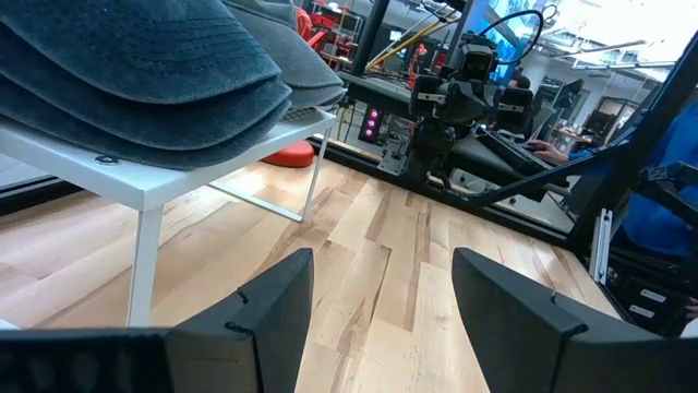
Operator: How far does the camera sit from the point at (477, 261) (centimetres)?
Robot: approx. 9.3 cm
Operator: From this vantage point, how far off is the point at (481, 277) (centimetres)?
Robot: approx. 8.6 cm
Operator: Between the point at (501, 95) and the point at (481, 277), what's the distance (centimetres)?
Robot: approx. 54.4 cm
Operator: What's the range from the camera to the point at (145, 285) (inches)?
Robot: approx. 7.8 in
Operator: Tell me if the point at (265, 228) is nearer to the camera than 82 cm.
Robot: yes
